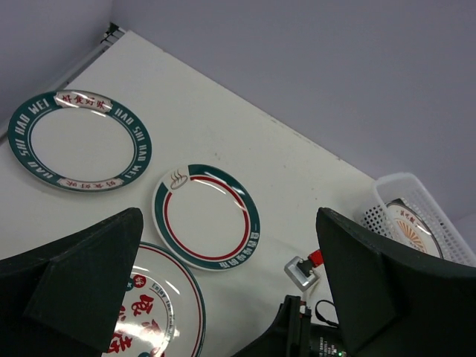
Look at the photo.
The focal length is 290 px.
Need to know: does aligning with the round white plate at (161, 320) require a leftward move of the jaws? (yes/no) -> yes
How far must the jaws travel forward to reach the level of the round white plate at (161, 320) (centimetres)? -> 1.8 cm
